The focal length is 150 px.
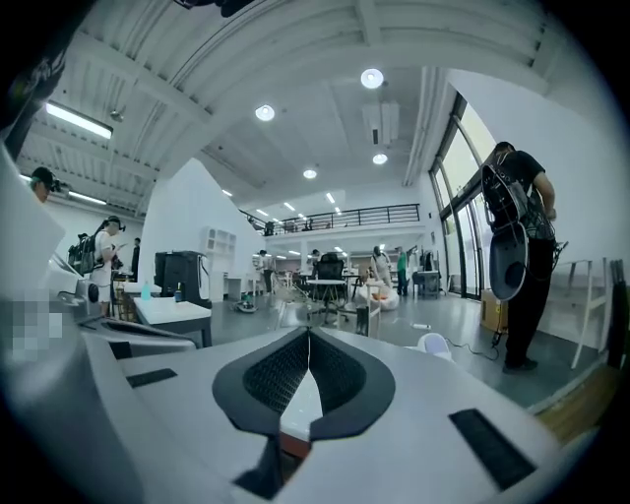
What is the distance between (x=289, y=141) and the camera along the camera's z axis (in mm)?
4152

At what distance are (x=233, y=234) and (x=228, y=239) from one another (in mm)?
245

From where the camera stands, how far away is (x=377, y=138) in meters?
3.558

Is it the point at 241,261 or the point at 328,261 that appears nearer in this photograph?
the point at 328,261

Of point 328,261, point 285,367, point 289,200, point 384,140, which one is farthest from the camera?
point 289,200

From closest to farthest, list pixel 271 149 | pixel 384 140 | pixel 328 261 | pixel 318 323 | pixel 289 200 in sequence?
pixel 318 323
pixel 328 261
pixel 384 140
pixel 271 149
pixel 289 200

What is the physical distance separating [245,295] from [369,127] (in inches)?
230.70

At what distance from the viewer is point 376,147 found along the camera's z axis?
4055 mm

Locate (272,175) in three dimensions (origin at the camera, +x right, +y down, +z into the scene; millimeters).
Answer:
(-1684, -3313, 5751)

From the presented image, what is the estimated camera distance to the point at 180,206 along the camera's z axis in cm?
254.0

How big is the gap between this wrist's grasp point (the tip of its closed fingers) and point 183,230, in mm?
3799

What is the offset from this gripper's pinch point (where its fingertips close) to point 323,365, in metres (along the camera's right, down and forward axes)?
(0.015, 0.022, -0.019)

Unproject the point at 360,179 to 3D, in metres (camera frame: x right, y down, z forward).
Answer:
(1.911, -2.952, 5.384)

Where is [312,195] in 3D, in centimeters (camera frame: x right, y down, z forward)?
(1.1, -250.1, 607.5)

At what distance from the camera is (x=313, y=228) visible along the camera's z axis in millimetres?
6401

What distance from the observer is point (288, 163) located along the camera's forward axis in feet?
16.877

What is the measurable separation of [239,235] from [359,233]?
4.202 metres

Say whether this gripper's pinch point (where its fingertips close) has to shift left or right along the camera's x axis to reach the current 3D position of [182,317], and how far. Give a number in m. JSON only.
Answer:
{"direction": "left", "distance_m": 0.759}

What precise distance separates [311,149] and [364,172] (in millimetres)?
2241

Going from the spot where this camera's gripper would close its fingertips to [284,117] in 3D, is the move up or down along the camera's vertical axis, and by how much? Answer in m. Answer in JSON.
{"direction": "up", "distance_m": 3.923}

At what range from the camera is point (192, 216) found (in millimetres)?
2851

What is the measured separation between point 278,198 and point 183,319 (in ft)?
20.658

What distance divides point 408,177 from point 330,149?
3.037 metres

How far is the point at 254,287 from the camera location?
14.468 ft

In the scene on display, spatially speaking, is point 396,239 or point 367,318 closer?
point 367,318

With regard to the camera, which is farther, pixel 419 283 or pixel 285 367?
pixel 419 283

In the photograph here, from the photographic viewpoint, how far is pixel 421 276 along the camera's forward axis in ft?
12.638
